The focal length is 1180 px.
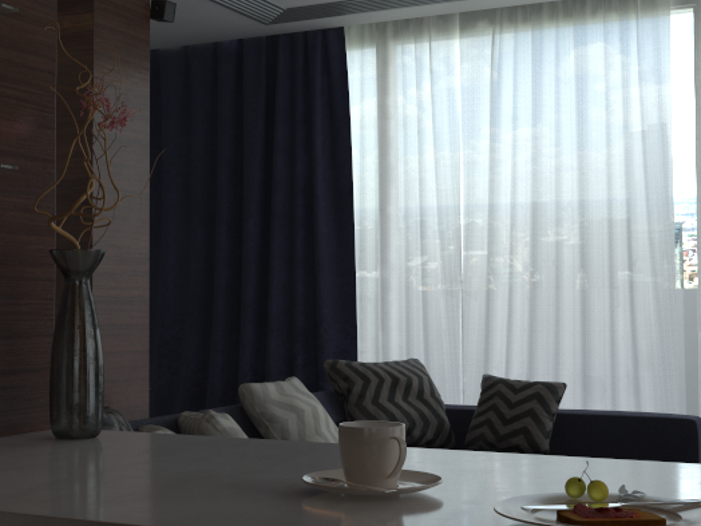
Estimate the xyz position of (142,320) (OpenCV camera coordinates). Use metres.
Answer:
(-1.01, 0.28, 5.67)

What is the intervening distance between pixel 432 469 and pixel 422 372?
396 cm

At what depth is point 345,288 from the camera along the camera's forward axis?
21.7 ft

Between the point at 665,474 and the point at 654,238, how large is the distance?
14.5ft

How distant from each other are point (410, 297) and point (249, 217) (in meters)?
1.06

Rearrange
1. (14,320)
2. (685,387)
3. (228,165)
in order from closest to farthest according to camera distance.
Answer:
(14,320) → (685,387) → (228,165)

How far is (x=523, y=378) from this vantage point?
624 cm

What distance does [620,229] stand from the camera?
6065mm

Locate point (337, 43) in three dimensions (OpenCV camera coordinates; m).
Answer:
(-0.07, -1.24, 6.66)

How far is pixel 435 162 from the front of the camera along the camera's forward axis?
6434 mm

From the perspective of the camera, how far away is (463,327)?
6360 millimetres

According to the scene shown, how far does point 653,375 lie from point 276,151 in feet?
7.87

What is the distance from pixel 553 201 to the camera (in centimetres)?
620

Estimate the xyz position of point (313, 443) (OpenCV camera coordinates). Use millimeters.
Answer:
(-64, 311, 2039)

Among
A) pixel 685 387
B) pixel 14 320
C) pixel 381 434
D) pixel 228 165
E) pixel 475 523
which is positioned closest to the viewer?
pixel 475 523

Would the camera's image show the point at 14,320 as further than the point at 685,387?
No

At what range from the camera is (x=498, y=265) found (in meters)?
6.29

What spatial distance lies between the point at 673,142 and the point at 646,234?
1.62ft

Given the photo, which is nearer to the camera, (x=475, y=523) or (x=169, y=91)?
(x=475, y=523)

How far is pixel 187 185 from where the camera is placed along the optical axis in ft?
23.1

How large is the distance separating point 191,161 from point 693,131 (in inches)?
112

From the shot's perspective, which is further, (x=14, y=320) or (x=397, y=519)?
(x=14, y=320)

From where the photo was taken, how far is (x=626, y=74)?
6.00m
